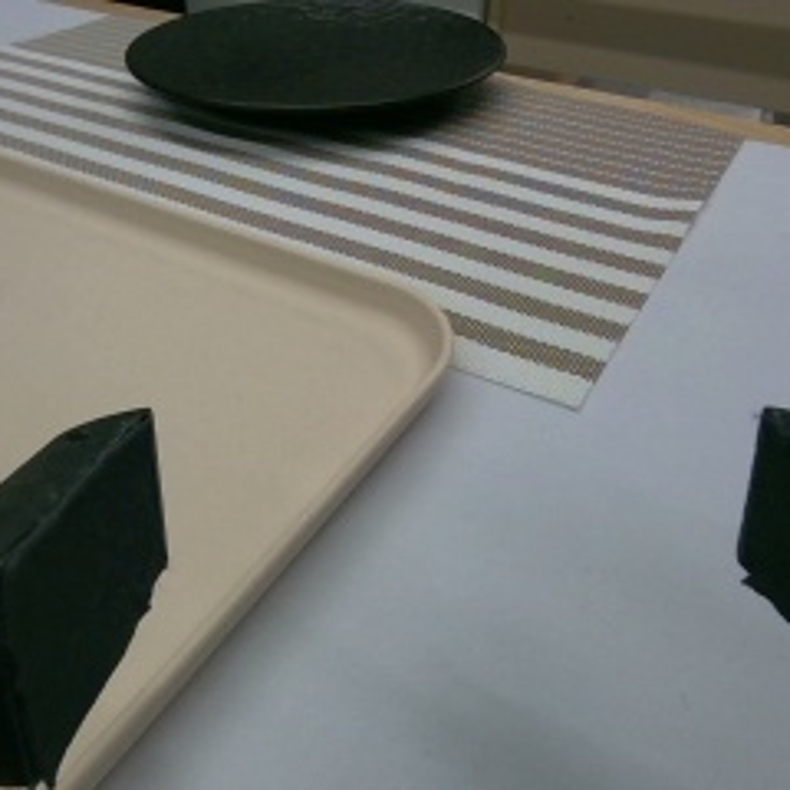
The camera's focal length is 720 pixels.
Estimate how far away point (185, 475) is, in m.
0.18
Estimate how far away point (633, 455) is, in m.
0.19
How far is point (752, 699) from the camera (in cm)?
14.0
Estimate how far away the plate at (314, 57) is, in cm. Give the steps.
Physical size ≈ 20.0 cm
Opposite edges: (126, 59), (505, 59)
Size in pixels = 505 - 126 = 379 px
Distance = focal length * physical size / size in pixels = 720 * 20.0 / 379 = 38.0 cm
